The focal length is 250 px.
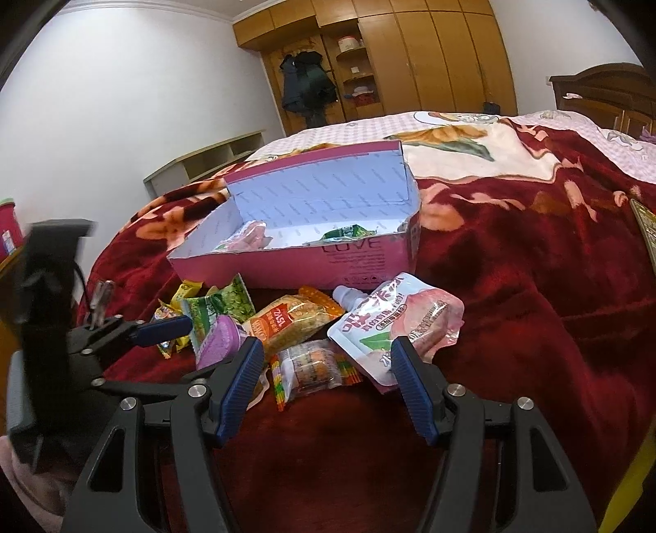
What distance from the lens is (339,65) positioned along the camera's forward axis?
2398 mm

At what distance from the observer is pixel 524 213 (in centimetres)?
22.9

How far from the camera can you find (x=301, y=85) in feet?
8.299

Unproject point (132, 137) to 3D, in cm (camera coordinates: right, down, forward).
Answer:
(-132.6, -93.6, 111.8)

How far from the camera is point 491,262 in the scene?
0.172 m

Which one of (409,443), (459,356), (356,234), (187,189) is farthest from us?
(187,189)

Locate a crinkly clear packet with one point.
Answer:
[310,369]

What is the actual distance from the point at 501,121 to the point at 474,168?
322 millimetres

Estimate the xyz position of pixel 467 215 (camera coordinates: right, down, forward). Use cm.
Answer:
(15.0, -6.5, 23.8)

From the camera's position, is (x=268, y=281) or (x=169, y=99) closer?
(x=268, y=281)

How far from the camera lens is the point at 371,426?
4.79 inches

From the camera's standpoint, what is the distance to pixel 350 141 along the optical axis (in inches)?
31.11

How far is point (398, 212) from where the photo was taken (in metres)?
0.299

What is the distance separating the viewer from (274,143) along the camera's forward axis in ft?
3.595

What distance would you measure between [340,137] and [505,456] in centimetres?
98.5

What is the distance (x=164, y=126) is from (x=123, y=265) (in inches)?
68.75

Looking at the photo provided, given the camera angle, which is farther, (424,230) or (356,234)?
(424,230)

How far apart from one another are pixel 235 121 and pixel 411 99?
1886 mm
